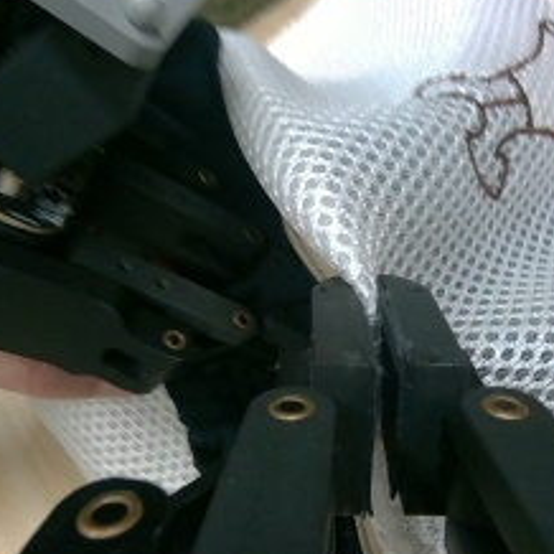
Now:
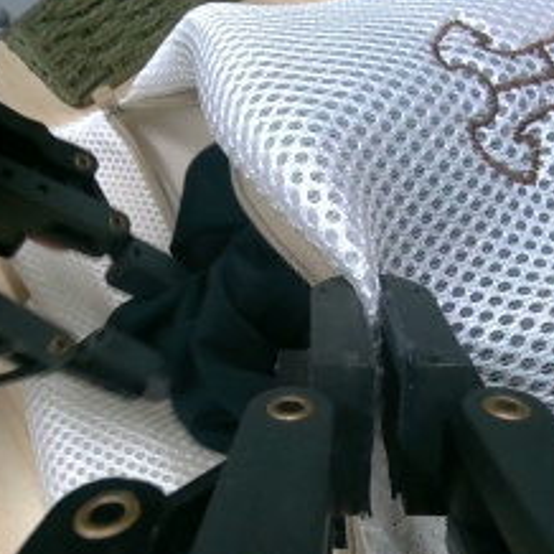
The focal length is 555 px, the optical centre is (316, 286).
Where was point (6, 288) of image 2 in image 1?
hidden
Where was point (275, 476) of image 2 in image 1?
on the gripper
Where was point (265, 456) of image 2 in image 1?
on the gripper
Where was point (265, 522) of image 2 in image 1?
on the gripper
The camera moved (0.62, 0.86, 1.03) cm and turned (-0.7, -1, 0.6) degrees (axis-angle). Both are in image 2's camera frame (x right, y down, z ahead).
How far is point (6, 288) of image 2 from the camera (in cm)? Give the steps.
Match in image 1: hidden, so can't triangulate
Depth ≈ 24.8 cm
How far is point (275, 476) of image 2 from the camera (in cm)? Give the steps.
Match in image 1: it moves with the camera, so can't triangulate
Depth ≈ 5.9 cm
